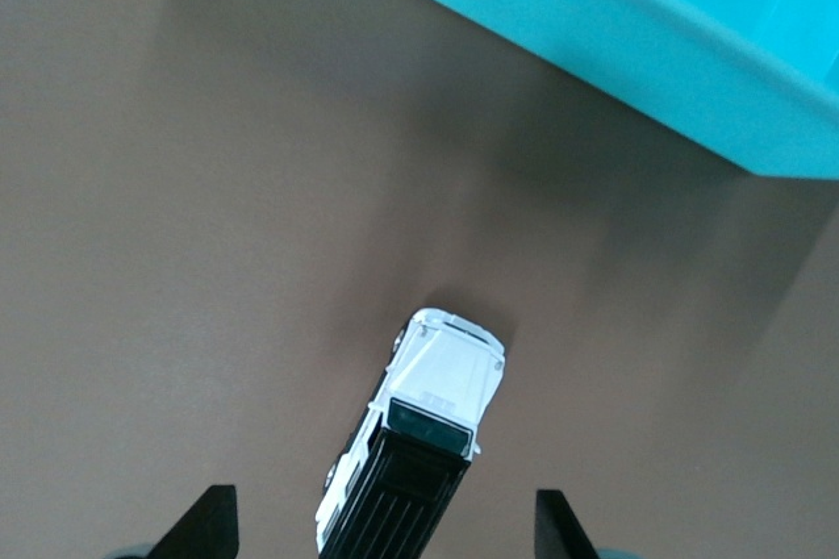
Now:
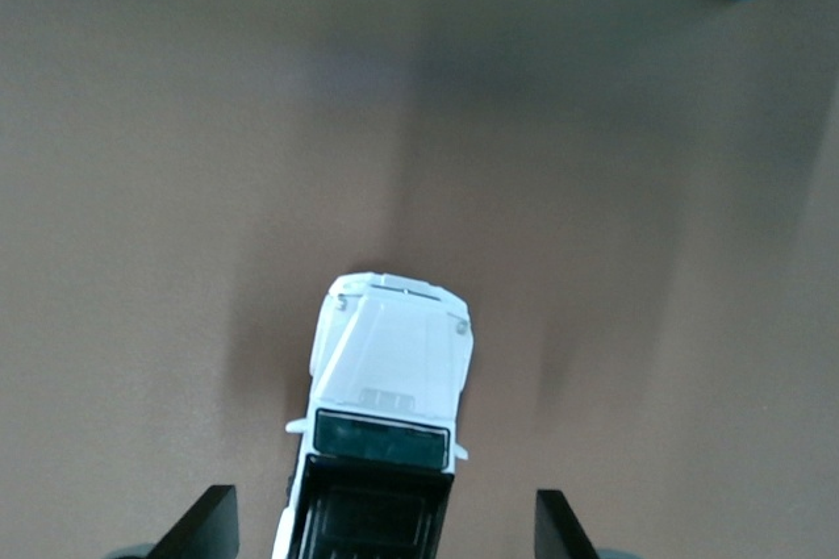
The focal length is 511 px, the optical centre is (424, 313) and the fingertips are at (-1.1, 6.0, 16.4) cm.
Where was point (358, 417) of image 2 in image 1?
[416, 409]
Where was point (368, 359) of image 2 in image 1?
[432, 373]
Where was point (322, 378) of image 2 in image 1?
[399, 377]
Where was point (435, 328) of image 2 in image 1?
[481, 362]
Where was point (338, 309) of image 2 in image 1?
[420, 335]
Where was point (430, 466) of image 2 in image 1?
[456, 452]
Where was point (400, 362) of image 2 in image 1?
[451, 379]
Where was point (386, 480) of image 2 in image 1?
[427, 455]
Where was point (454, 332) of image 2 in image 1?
[492, 367]
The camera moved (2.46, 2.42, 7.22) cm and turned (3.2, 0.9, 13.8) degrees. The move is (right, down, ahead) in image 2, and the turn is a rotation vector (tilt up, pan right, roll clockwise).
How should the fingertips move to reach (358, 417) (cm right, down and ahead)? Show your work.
Same point in image 1: (416, 409)
Lens distortion: small
Without the rotation = (416, 409) rotated by (-3.2, -0.9, -13.8) degrees = (435, 439)
Disparity in x = 435 − 358 = 77 px
Pixels from centre = 435 − 424 = 11 px
Depth = (focal length × move right − pixels from centre × move ahead) ÷ disparity = (511 × 2.46 − 11 × 7.22) ÷ 77 = (1257.06 − 79.42) ÷ 77 = 1177.64 ÷ 77 = 15.3 cm
Right of the camera = (x − centre x) × depth ÷ focal length = (358 − 424) × 15.3 ÷ 511 = -2.0 cm
Down from the camera = (y − centre y) × depth ÷ focal length = (417 − 313) × 15.3 ÷ 511 = 3.1 cm
From the fingertips = (right, down, depth) − fingertips = (-2.0, 3.1, 15.3) − (-1.1, 6.0, 16.4) = (-0.9, -2.9, -1.1) cm
Between the fingers? no
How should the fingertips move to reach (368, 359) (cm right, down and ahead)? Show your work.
Same point in image 1: (432, 373)
Lens distortion: small
Without the rotation = (432, 373) rotated by (-3.2, -0.9, -13.8) degrees = (442, 399)
Disparity in x = 442 − 368 = 74 px
Pixels from centre = 442 − 424 = 18 px
Depth = (focal length × move right − pixels from centre × move ahead) ÷ disparity = (511 × 2.46 − 18 × 7.22) ÷ 74 = (1257.06 − 129.96) ÷ 74 = 1127.1 ÷ 74 = 15.2 cm
Right of the camera = (x − centre x) × depth ÷ focal length = (368 − 424) × 15.2 ÷ 511 = -1.7 cm
Down from the camera = (y − centre y) × depth ÷ focal length = (359 − 313) × 15.2 ÷ 511 = 1.4 cm
From the fingertips = (right, down, depth) − fingertips = (-1.7, 1.4, 15.2) − (-1.1, 6.0, 16.4) = (-0.6, -4.6, -1.2) cm
Between the fingers? no
